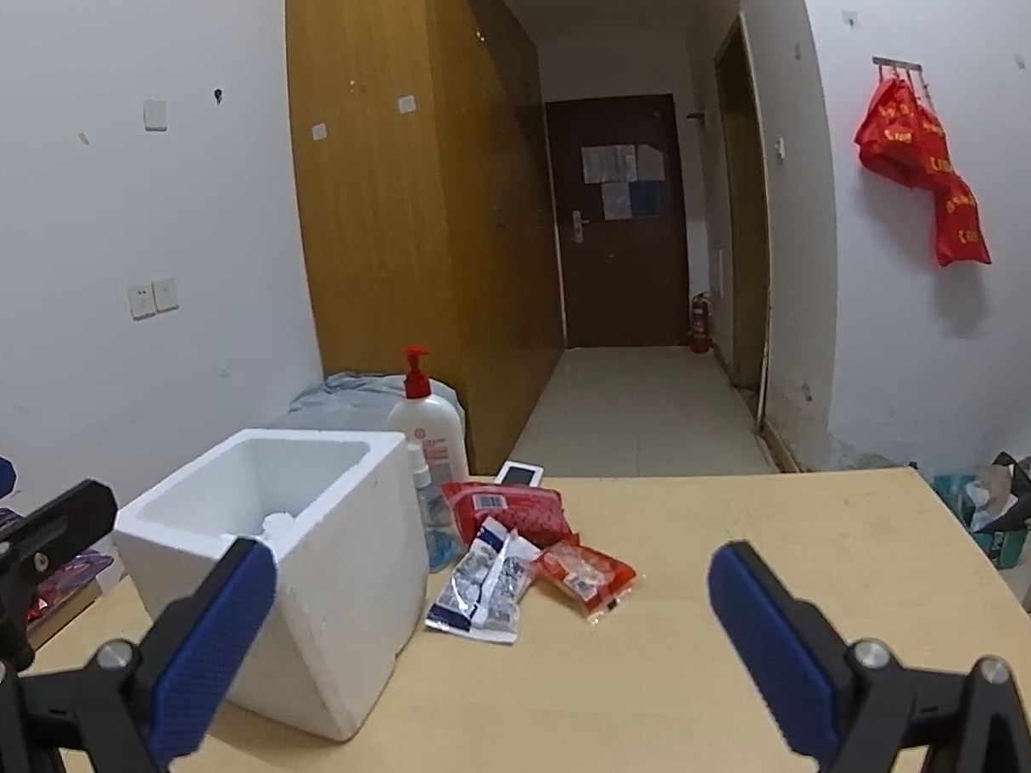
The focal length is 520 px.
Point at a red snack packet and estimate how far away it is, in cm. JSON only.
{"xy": [534, 511], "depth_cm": 48.8}
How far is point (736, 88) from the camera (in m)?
2.333
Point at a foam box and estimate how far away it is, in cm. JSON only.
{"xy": [317, 668], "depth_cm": 26.6}
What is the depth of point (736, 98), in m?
2.375
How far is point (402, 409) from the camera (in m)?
0.534
